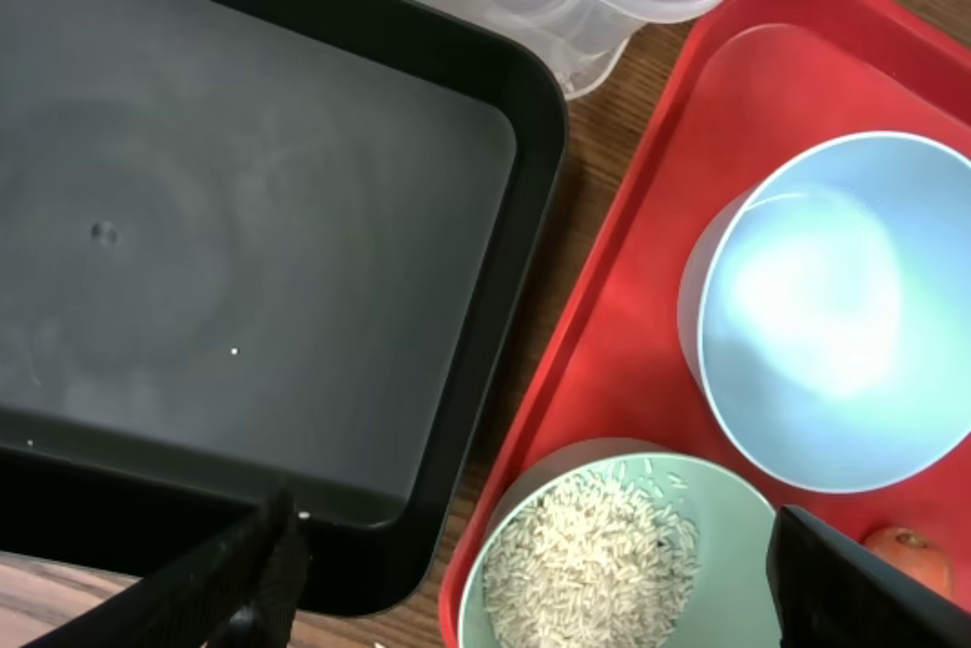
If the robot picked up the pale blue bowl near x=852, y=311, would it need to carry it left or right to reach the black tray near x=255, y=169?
left
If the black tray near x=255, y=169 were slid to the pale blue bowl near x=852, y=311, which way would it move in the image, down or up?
down
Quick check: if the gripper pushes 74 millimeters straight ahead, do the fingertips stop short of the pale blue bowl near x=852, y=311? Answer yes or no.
yes
